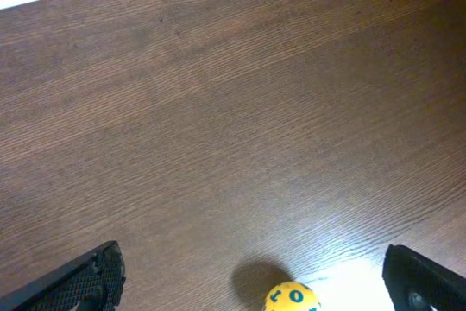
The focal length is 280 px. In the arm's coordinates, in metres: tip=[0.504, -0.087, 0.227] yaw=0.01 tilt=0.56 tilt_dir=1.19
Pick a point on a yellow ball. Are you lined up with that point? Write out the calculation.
Yellow ball: at (291, 297)
Spot straight below the gripper: (211, 201)
Offset right in the image ≈ 0.079 m
Offset up in the image ≈ -0.094 m
Image right, in the arm's axes = (cos(yaw), sin(yaw)) = (cos(0.01), sin(0.01)) = (1.000, 0.010)
Image up, in the arm's axes = (-sin(yaw), cos(yaw)) = (-0.010, 1.000)
Move = offset right × image right + offset up × image up = 0.079 × (1.000, 0.010) + (-0.094) × (-0.010, 1.000) = (0.080, -0.093) m
Goal = tip + move = (0.504, -0.087) + (0.080, -0.093) = (0.584, -0.180) m
Length of the move = √(0.080² + (-0.093)²) = 0.123 m
Lined up (within 0.02 m)? 0.123 ≥ 0.02, so no
